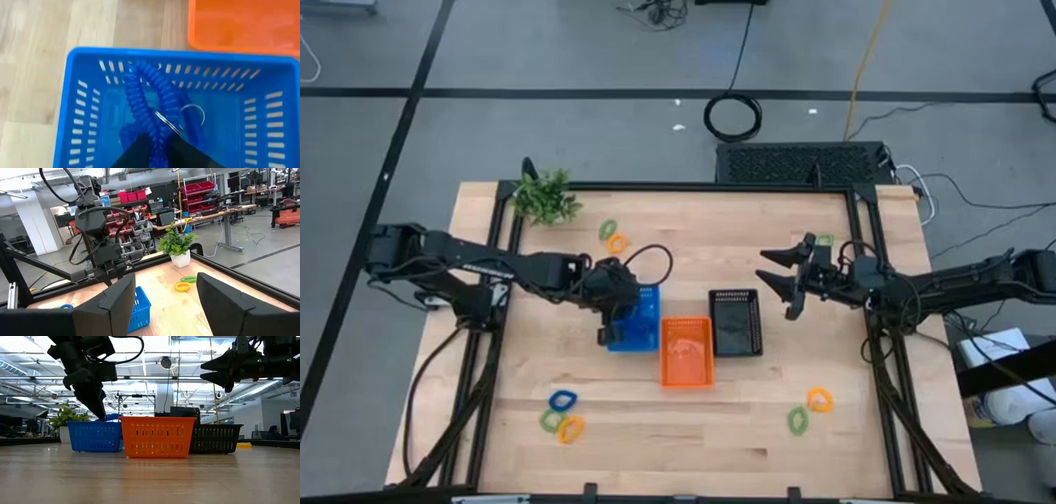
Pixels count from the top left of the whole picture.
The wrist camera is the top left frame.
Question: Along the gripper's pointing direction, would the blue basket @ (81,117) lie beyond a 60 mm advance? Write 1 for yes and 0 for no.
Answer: 0

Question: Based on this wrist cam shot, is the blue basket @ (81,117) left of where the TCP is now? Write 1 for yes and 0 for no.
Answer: 1

